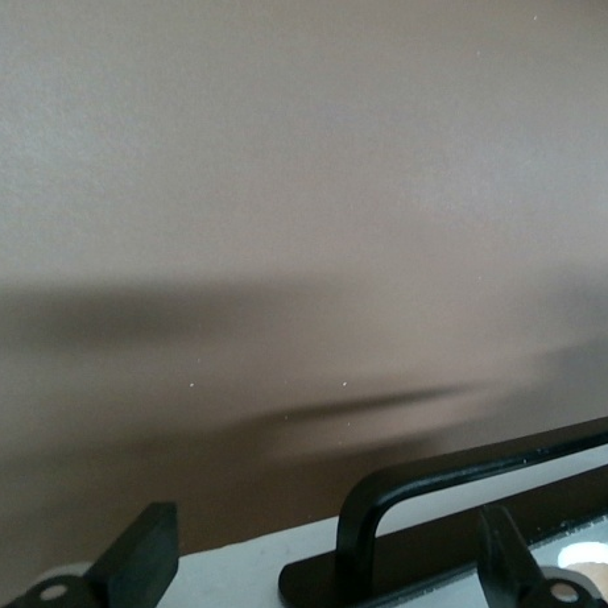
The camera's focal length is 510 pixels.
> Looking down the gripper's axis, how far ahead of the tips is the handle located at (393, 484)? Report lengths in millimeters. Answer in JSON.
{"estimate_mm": 11}
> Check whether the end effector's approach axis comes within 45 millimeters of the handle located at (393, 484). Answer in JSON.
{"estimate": true}
